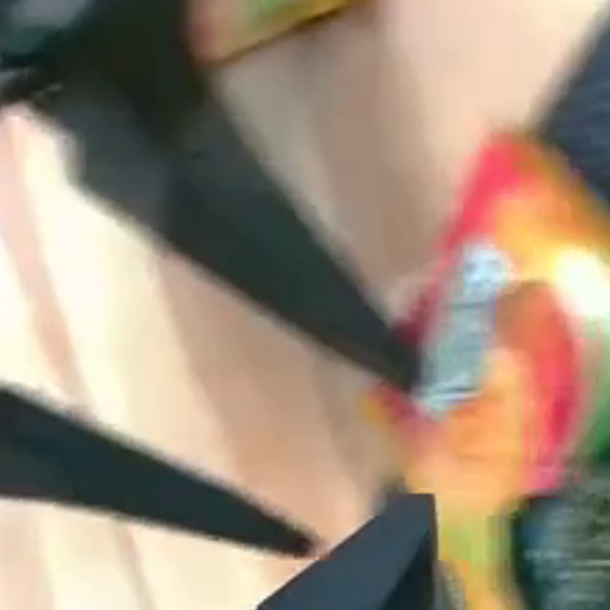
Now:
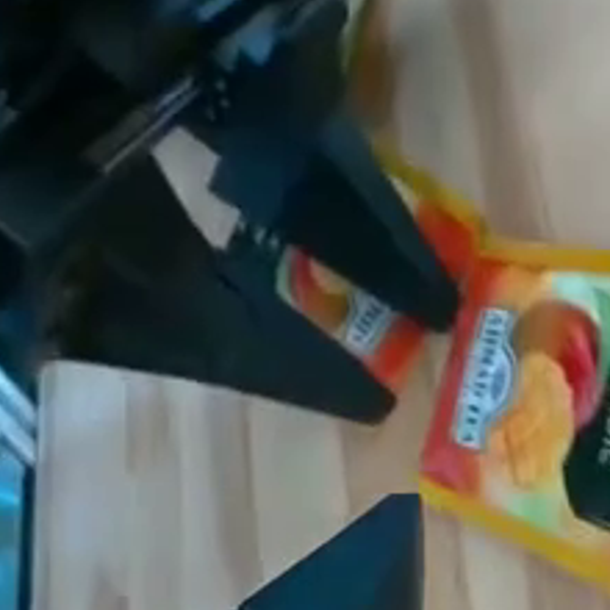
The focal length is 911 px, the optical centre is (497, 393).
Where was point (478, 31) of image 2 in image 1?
out of view
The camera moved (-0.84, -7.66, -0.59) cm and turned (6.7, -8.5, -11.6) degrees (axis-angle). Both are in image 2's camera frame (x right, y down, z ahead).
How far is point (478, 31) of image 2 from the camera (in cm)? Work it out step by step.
Same point in image 1: out of view, so can't triangulate
Estimated depth: about 24.0 cm
